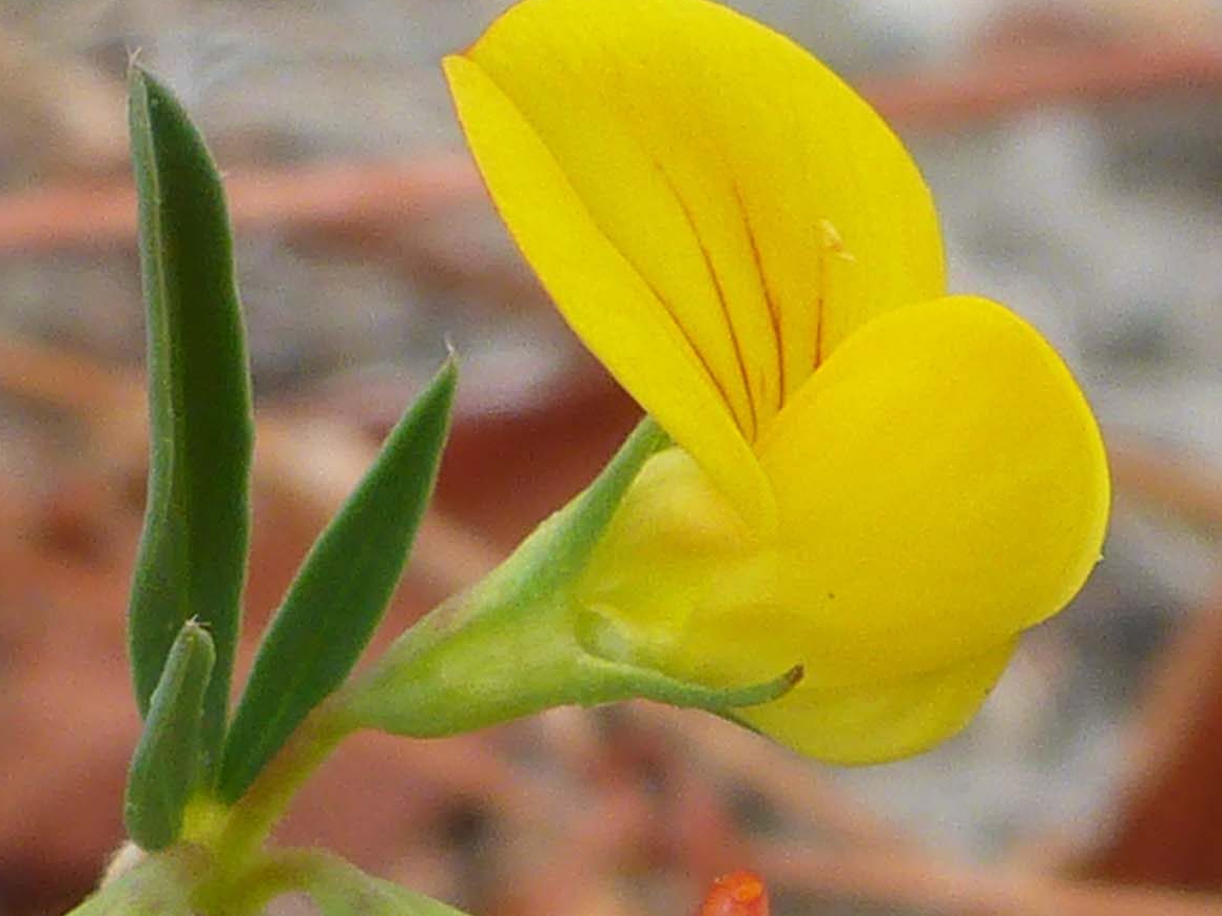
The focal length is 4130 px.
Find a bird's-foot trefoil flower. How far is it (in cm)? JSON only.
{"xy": [755, 402], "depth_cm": 7.9}
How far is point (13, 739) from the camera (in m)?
0.151
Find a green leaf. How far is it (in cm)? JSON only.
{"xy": [189, 402], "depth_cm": 7.9}
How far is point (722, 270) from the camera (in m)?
0.077
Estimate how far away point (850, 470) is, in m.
0.075
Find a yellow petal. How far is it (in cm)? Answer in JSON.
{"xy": [696, 199], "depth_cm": 7.7}
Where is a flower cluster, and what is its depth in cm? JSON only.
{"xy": [666, 580], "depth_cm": 7.9}
